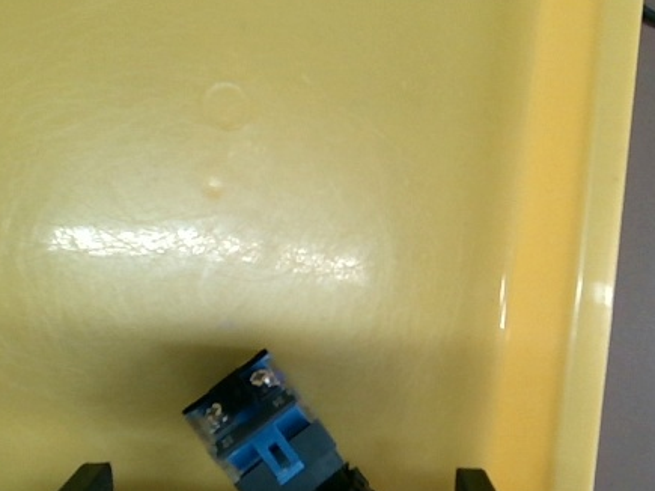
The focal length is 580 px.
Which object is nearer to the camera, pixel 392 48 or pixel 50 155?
pixel 50 155

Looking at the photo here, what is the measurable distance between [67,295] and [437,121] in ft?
0.47

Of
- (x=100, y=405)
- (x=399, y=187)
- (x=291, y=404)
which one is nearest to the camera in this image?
(x=291, y=404)

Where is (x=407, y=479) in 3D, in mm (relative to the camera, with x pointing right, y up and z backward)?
(28, -82, -200)

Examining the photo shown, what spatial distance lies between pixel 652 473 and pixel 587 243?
9.6 centimetres

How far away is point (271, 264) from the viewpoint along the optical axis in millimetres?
200

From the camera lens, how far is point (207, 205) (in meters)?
0.20

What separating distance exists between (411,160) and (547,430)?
0.338 feet

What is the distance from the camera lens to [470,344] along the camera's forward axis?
0.682 feet

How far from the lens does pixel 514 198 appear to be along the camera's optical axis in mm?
214

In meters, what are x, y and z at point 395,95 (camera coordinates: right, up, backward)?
(0.024, 0.054, -0.213)

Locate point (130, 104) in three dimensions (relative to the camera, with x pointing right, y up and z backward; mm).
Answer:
(-67, 47, -198)

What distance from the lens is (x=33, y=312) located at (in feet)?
0.61

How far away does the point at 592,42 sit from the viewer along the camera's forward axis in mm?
200

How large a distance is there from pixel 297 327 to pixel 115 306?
61mm

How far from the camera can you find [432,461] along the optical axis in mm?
202

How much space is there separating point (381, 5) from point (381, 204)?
73mm

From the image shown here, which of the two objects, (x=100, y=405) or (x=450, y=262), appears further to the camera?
(x=450, y=262)

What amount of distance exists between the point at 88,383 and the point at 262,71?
0.396 feet

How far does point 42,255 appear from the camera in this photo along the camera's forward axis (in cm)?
18.9

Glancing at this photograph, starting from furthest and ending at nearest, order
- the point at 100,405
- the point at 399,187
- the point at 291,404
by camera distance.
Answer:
1. the point at 399,187
2. the point at 100,405
3. the point at 291,404

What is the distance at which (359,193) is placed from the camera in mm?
207

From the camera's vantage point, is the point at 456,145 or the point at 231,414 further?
the point at 456,145
